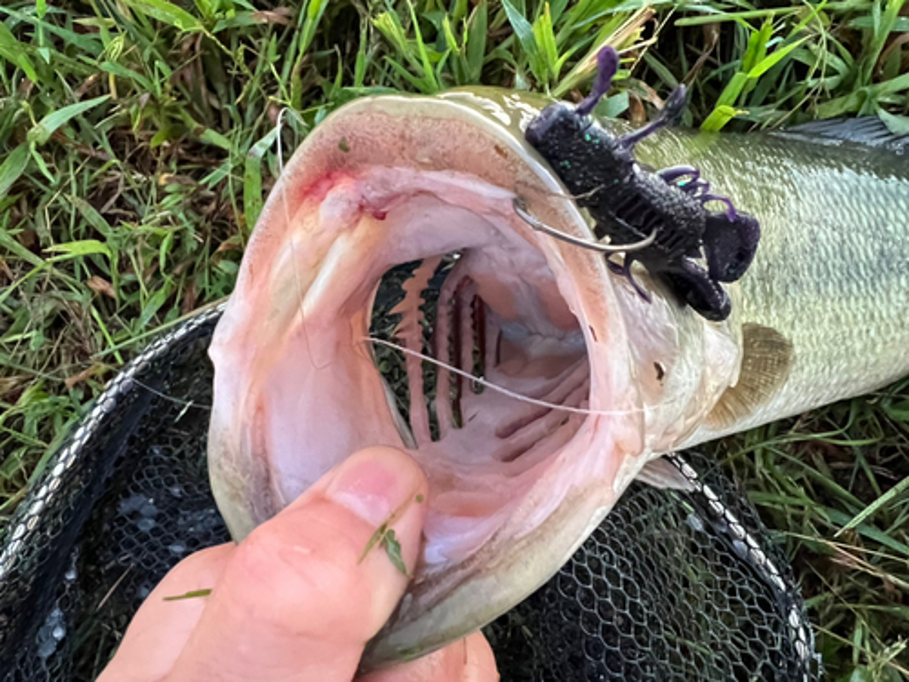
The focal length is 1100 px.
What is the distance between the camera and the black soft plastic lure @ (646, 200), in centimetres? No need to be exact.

22

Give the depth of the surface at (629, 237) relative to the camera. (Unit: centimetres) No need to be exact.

23

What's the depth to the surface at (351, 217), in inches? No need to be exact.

10

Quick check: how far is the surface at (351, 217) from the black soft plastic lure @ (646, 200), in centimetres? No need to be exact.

7

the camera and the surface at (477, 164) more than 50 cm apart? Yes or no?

no

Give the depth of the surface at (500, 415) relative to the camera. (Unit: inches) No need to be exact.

13

